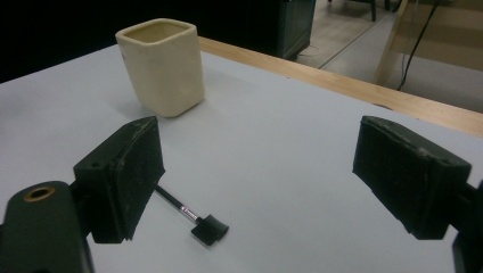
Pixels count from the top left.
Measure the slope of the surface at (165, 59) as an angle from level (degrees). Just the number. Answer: 90
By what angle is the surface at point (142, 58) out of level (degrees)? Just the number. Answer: 90
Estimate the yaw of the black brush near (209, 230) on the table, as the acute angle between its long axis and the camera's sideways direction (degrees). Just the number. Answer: 34
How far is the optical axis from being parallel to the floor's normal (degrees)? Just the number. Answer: 49
